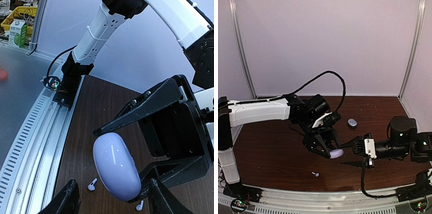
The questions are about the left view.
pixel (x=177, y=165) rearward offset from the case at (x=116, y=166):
0.037 metres
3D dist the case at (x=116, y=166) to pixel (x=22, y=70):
0.583 metres
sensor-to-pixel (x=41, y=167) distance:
0.311 metres
